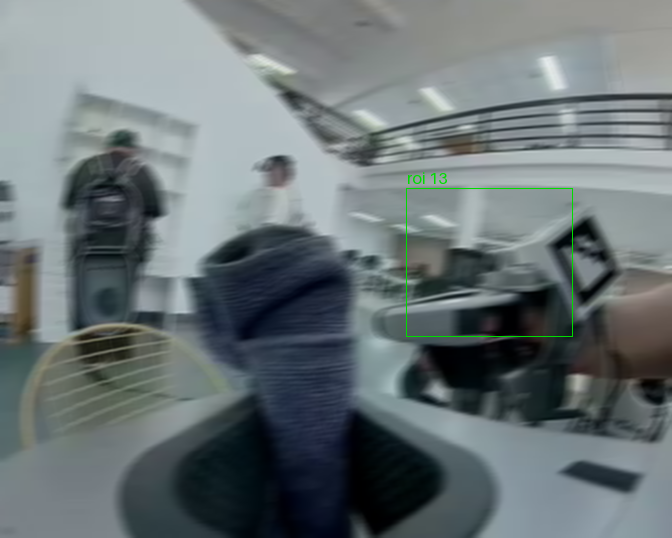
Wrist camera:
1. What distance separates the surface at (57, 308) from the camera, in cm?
About 135 cm
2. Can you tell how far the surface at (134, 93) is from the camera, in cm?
About 172 cm
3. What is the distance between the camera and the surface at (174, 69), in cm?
About 189 cm
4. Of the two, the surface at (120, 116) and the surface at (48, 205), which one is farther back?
The surface at (120, 116)
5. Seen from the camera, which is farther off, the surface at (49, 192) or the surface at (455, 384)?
The surface at (49, 192)
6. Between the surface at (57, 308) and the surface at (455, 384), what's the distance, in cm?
About 234 cm
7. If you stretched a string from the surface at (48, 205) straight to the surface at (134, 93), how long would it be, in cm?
About 122 cm
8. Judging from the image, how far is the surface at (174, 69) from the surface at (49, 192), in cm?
About 156 cm
